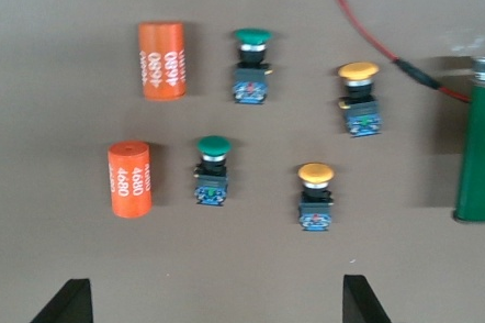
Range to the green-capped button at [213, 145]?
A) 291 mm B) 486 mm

B

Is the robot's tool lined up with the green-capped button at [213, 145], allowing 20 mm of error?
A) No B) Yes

A

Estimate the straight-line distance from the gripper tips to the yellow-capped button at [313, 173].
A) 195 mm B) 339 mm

B

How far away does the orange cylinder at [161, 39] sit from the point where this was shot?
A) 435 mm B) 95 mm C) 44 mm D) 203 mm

A

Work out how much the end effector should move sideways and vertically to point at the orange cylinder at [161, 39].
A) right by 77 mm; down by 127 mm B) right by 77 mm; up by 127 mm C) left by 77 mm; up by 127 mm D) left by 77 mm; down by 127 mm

C

